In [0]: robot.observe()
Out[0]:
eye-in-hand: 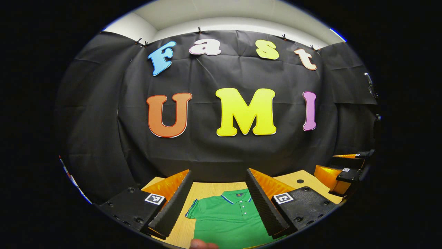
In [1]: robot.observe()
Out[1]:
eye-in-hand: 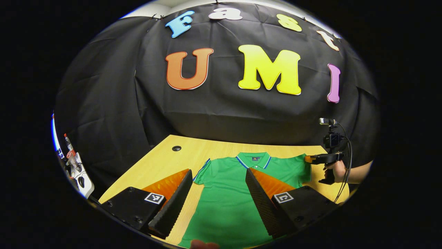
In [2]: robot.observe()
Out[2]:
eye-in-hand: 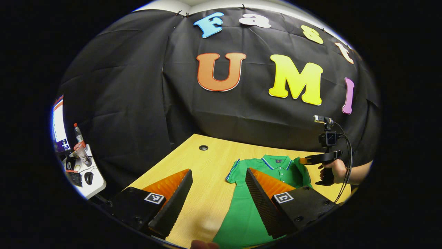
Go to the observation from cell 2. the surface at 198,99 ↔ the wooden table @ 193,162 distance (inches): 16.3
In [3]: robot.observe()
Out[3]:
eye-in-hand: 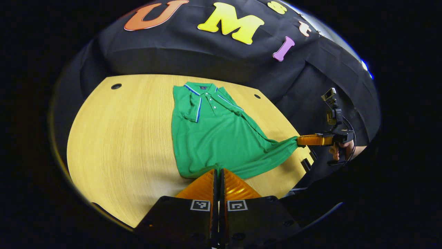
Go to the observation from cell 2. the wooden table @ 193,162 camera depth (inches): 18.0
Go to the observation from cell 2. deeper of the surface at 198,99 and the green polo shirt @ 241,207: surface at 198,99
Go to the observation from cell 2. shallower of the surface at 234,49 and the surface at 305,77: surface at 305,77
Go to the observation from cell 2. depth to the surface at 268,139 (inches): 24.0
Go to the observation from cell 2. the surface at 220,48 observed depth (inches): 20.0
